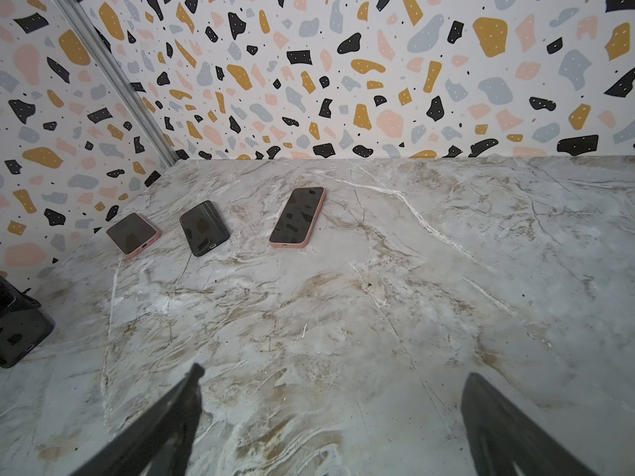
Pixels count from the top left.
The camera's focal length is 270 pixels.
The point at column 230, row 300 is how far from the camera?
around 42.6 centimetres

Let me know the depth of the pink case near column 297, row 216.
around 50.5 centimetres

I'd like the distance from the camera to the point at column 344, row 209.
around 50.0 centimetres

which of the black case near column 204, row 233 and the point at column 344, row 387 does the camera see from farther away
the black case near column 204, row 233

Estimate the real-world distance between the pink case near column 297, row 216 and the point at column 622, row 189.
around 50.7 centimetres

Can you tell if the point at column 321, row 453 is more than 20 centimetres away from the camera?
yes

